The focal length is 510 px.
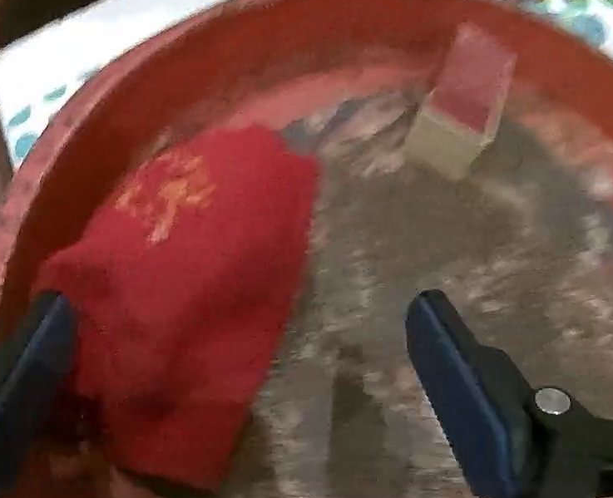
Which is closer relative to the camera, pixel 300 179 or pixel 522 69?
pixel 300 179

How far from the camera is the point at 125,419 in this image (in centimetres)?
12.5

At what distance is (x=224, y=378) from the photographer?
0.135m

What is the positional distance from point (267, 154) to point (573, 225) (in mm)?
158

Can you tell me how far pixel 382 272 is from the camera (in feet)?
0.596

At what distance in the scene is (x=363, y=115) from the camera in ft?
0.693

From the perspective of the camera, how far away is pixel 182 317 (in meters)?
0.119

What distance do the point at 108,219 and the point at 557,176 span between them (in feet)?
0.648

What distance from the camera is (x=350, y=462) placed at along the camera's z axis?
0.150 metres

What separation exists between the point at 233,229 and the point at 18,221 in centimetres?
5.7

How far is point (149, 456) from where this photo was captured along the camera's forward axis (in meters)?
0.125

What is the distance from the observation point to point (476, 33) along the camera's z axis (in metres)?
0.209

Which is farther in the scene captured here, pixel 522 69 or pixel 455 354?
pixel 522 69

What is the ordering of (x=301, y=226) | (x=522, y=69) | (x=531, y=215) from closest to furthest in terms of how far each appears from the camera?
(x=301, y=226)
(x=531, y=215)
(x=522, y=69)

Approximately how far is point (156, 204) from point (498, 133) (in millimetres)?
170

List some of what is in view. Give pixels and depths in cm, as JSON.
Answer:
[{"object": "small box", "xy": [463, 112], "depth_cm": 18.5}, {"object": "red pouch", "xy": [193, 295], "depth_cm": 11.8}]

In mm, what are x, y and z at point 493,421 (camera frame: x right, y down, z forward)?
(31, 29, 77)

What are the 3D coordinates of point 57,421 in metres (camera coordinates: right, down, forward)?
(-0.065, 0.050, 0.123)
